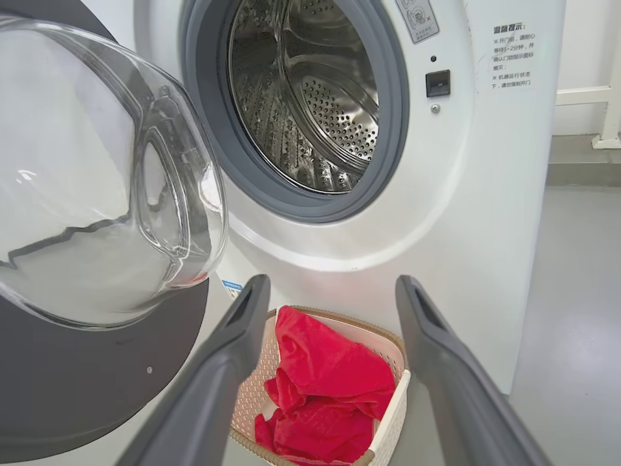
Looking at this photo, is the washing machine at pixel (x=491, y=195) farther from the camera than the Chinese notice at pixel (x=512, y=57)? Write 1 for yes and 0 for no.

1

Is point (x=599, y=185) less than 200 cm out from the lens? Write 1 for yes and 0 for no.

1

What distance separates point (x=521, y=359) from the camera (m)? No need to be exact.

0.53

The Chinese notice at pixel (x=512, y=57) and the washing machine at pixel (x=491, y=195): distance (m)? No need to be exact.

0.12

